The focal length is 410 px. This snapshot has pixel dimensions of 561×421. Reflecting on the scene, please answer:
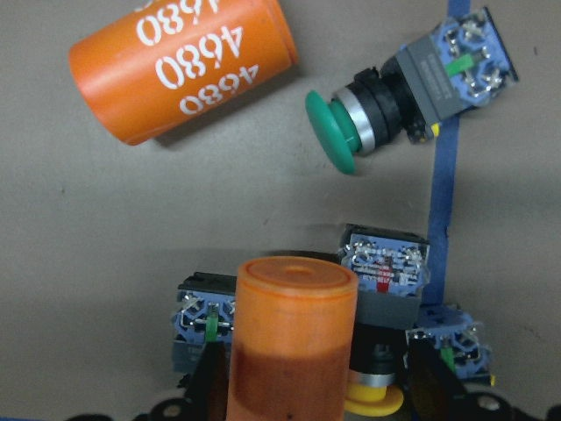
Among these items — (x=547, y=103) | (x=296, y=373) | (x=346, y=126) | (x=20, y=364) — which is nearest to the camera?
(x=296, y=373)

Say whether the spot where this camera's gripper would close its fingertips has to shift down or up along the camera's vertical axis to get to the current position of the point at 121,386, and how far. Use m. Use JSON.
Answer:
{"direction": "down", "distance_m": 0.034}

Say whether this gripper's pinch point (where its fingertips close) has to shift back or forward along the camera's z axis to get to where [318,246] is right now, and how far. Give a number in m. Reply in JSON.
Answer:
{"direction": "forward", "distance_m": 0.039}

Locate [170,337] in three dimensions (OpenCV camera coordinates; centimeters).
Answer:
(-5.8, 6.4, 20.9)

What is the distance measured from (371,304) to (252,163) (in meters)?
0.085

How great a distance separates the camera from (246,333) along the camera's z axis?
142mm

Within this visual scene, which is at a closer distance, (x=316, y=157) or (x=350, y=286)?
(x=350, y=286)

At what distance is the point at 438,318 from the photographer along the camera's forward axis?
182mm

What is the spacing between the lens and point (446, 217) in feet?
0.640

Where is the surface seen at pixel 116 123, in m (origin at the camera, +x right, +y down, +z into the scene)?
(-0.064, -0.034, 0.157)

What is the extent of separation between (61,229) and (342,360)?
152mm

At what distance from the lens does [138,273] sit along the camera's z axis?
206 millimetres

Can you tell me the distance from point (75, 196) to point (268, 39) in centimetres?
12.5

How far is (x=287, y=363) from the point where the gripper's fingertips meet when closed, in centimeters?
2.8

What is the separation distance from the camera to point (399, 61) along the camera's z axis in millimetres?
159

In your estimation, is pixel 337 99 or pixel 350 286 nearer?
pixel 350 286

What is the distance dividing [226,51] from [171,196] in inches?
3.17

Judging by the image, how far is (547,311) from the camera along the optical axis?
19.8cm

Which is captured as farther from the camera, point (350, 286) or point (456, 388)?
point (350, 286)

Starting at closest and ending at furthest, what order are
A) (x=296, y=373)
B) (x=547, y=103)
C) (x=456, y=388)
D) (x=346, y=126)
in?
(x=456, y=388), (x=296, y=373), (x=346, y=126), (x=547, y=103)

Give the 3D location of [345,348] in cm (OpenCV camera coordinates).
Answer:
(2.2, 4.9, 14.5)

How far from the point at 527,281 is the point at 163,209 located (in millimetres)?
181

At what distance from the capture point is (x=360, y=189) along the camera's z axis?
7.69 inches

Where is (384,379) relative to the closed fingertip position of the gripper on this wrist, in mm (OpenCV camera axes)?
(31, 14, 12)

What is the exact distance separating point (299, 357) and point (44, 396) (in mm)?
163

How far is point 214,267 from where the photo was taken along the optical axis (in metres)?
0.204

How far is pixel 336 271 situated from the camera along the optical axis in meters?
0.158
